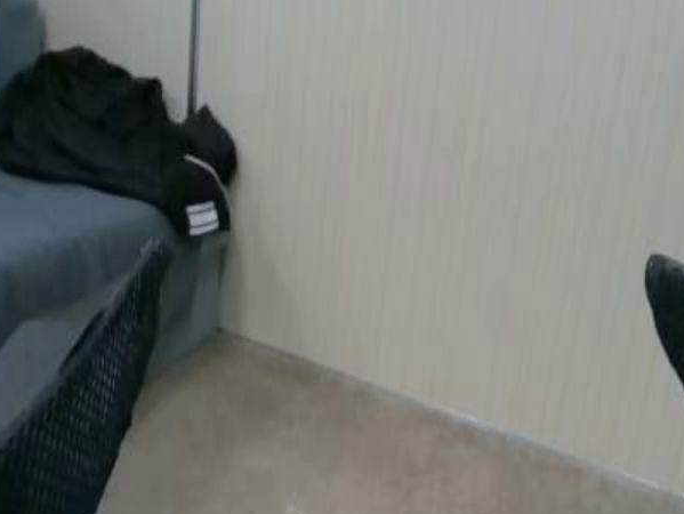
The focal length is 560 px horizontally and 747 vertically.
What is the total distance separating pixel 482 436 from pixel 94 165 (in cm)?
86.3

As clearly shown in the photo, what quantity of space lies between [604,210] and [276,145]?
2.206ft

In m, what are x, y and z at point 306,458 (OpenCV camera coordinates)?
(-0.062, 0.273, 1.009)

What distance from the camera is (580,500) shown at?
998 mm

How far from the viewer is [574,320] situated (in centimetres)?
107.0

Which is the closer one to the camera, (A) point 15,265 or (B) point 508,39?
(A) point 15,265

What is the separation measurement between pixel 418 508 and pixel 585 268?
0.47 m

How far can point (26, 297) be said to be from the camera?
30.89 inches

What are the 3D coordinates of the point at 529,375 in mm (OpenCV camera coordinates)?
(379, 180, 1117)

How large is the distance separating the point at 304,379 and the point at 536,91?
65.2 centimetres

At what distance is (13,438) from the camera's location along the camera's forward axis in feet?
0.24

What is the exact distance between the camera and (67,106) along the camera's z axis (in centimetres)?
120.4

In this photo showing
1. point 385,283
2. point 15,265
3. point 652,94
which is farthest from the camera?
point 385,283

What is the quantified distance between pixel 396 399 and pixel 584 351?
1.293 ft

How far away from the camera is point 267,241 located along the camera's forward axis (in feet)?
4.22

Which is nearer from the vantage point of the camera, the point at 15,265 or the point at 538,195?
the point at 15,265

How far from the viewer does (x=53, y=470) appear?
81 mm

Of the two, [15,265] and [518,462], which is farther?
[518,462]

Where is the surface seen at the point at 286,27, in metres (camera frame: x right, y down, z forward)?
(-0.114, -0.354, 1.189)

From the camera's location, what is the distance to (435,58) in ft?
3.59

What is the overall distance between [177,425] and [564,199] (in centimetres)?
78.7

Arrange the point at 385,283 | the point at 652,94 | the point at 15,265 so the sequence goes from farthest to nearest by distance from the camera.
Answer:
the point at 385,283
the point at 652,94
the point at 15,265

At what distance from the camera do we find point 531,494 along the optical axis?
3.285 feet
